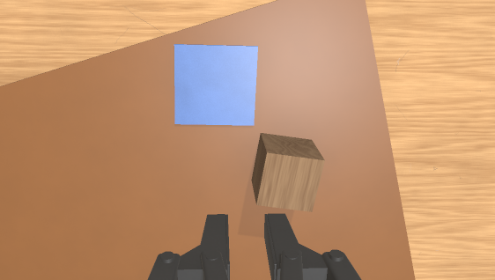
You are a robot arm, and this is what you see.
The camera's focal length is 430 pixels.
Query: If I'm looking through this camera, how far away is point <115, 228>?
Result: About 386 millimetres.
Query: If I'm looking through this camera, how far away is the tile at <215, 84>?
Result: About 344 millimetres.
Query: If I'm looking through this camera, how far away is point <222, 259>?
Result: About 143 millimetres.
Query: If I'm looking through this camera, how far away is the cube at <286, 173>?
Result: About 329 millimetres.
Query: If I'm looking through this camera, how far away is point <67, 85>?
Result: About 336 millimetres.
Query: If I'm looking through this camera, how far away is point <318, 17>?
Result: About 334 millimetres.
